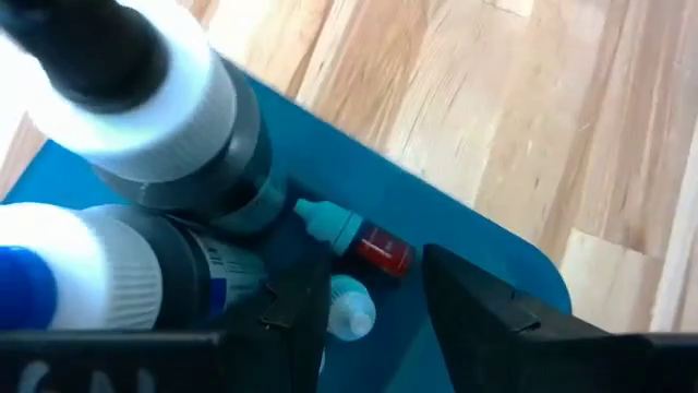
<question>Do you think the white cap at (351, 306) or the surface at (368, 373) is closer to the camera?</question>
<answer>the white cap at (351, 306)</answer>
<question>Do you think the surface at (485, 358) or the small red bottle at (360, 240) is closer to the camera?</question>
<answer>the surface at (485, 358)</answer>
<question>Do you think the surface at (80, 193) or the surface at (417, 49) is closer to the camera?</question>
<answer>the surface at (80, 193)</answer>
